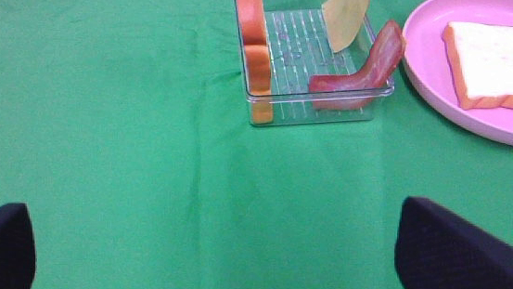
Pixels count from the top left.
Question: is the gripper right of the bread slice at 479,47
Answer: Nope.

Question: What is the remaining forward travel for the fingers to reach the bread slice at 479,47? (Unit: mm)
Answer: 347

